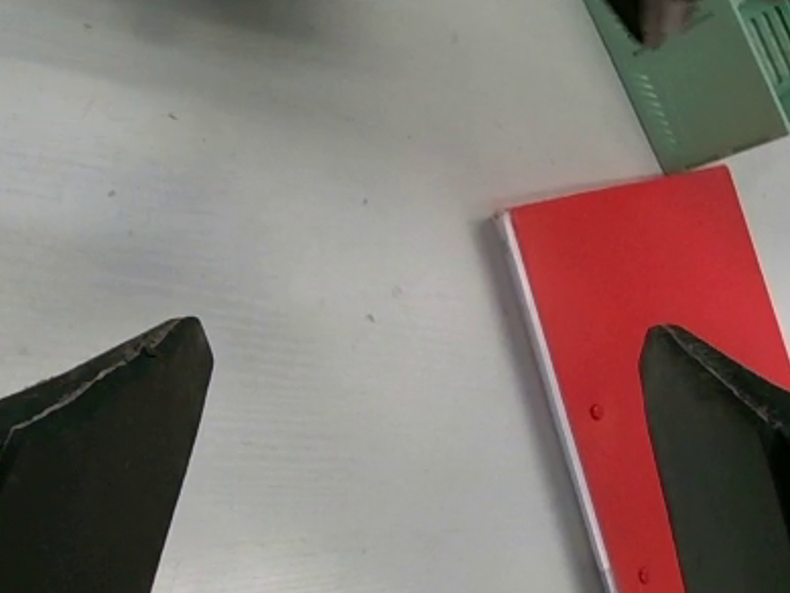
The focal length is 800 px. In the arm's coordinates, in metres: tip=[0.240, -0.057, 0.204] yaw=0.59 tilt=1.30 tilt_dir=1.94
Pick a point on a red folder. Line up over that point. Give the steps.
Red folder: at (659, 305)
Spot straight below the gripper: (121, 429)
Error right in the picture ≈ 0.293 m
Error up in the picture ≈ 0.091 m
Picture right, in the arm's axes = (cos(yaw), sin(yaw)) = (cos(0.59), sin(0.59)) = (0.831, 0.556)
Picture up, in the arm's axes = (-sin(yaw), cos(yaw)) = (-0.556, 0.831)
Move = error right × picture right + error up × picture up = 0.293 × (0.831, 0.556) + 0.091 × (-0.556, 0.831) = (0.193, 0.239) m
Goal = tip + move = (0.240, -0.057) + (0.193, 0.239) = (0.433, 0.182) m
Length of the move = √(0.193² + 0.239²) = 0.307 m
Lined up before moving (within 0.02 m)? 0.307 ≥ 0.02, so no
